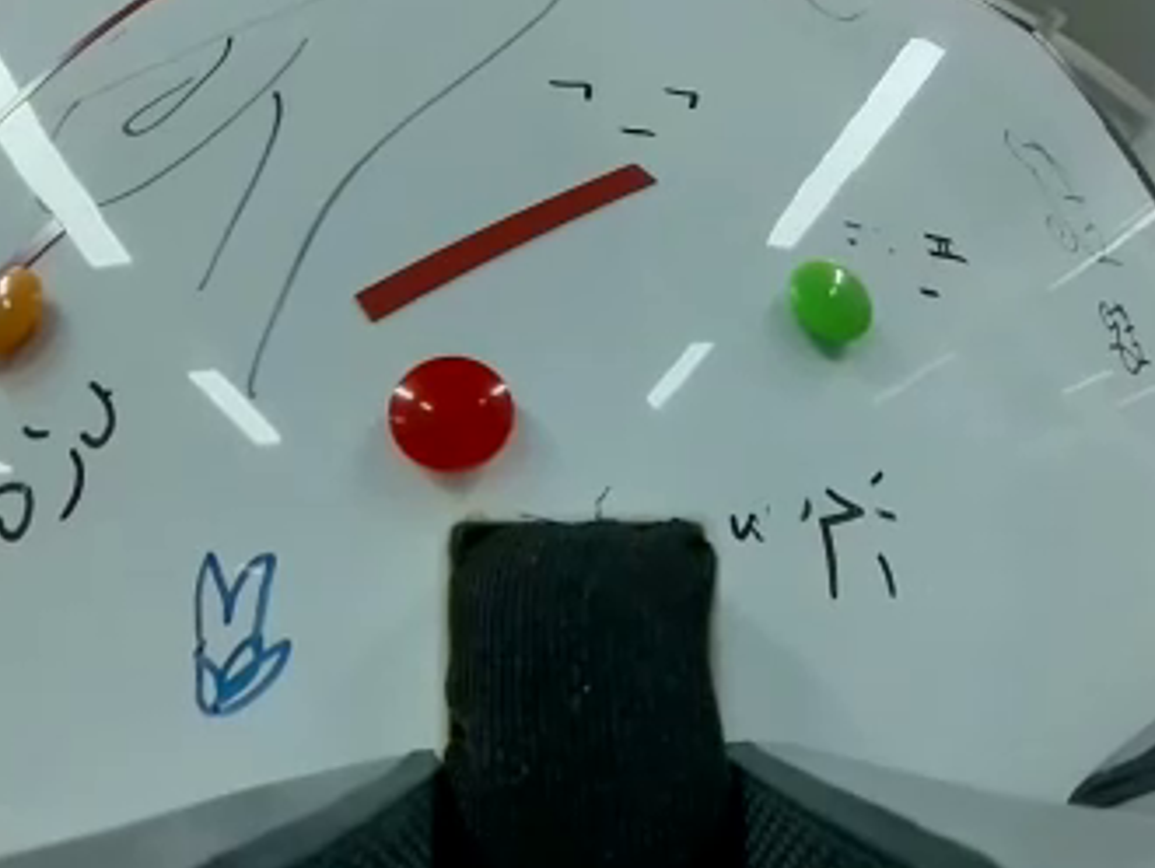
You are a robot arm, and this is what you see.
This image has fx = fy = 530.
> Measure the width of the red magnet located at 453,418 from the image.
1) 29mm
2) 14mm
1) 29mm
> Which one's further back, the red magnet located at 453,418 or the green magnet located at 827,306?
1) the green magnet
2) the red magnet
1) the green magnet
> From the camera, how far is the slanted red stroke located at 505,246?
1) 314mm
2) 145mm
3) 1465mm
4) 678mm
2) 145mm
